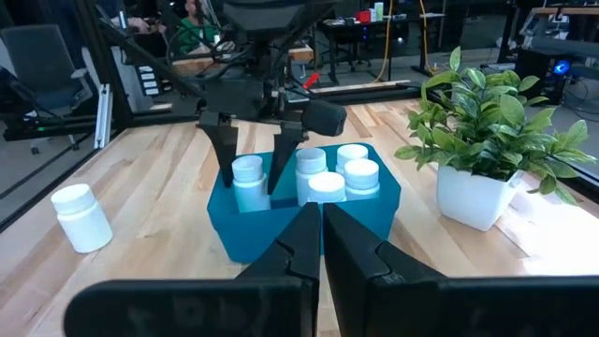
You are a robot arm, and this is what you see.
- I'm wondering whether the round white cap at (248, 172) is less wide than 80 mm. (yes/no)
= yes
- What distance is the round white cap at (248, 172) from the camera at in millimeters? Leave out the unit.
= 350
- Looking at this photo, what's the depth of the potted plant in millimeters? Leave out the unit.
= 267
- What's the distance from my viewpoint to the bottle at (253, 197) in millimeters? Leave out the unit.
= 354
